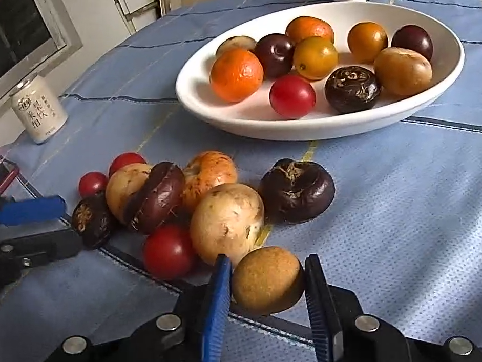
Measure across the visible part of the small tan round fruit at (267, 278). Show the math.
Real size ≈ 2.7 cm
Opposite edges: (267, 246), (267, 316)
Size in pixels = 316 − 246 = 70 px
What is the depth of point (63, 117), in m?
0.38
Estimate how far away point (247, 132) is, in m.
0.20
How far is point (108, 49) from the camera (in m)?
1.32
